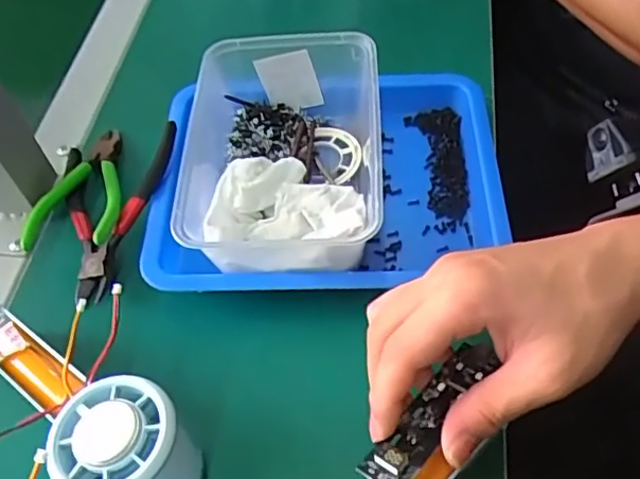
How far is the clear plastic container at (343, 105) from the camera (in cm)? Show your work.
Edge pixels: (276, 35), (276, 270)
Real size across the line of sight ≈ 14.9 cm
Size in pixels = 270 - 35 = 235 px
Focal length ≈ 640 px
Depth = focal length × real size / size in pixels = 640 × 14.9 / 235 = 40.6 cm
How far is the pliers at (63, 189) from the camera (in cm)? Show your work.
Edge pixels: (19, 247), (121, 144)
Real size across the line of sight ≈ 9.6 cm
Size in pixels = √((121 - 19)² + (247 - 144)²) = 145 px
Depth = focal length × real size / size in pixels = 640 × 9.6 / 145 = 42.4 cm
